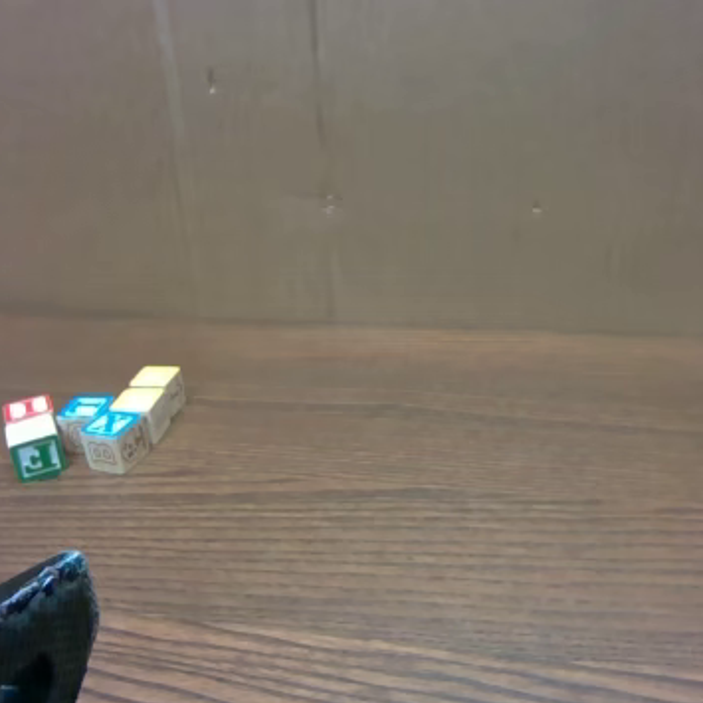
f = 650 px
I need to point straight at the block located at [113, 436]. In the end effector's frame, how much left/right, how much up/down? It's 190mm to the left and 153mm down in the gripper's frame.
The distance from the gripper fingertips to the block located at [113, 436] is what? I estimate 376mm.
